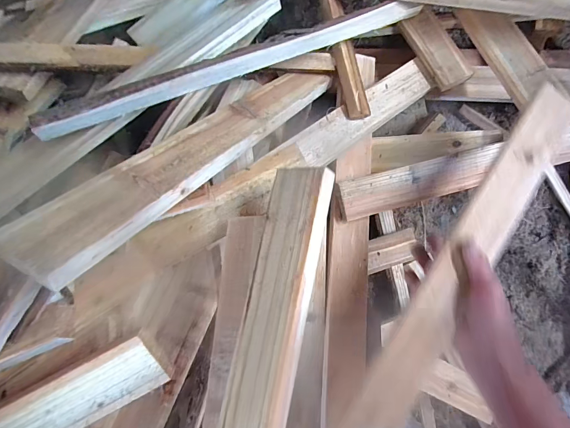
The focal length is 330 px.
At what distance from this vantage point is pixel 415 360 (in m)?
0.32

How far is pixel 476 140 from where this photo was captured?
1.515 feet

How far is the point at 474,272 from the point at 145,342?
311mm

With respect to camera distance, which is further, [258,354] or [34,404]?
[34,404]

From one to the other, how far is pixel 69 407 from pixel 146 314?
106mm

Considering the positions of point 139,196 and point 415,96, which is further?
point 415,96

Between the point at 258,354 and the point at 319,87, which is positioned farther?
the point at 319,87

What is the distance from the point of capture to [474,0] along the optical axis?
410 millimetres

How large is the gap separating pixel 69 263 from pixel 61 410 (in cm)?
17.9

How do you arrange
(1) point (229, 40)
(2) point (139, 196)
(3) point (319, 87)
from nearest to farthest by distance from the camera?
(2) point (139, 196) → (1) point (229, 40) → (3) point (319, 87)

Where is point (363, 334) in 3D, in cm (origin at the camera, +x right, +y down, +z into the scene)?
(10.3, 15.5, 42.3)

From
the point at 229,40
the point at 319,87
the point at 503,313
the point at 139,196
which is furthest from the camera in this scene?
the point at 319,87

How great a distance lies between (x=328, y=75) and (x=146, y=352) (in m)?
0.40

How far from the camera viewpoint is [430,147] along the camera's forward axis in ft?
1.54

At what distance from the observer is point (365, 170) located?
455 mm

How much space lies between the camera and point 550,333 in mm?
529

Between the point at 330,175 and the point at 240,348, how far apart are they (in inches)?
6.07

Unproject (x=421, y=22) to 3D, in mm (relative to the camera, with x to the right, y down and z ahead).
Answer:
(201, -280, 467)

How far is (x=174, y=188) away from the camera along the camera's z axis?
261mm

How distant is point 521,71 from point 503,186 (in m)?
0.20

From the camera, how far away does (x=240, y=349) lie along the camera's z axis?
0.875ft

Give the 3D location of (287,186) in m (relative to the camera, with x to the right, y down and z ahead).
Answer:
(0.003, -0.023, 0.282)

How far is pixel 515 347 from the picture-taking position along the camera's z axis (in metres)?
0.28
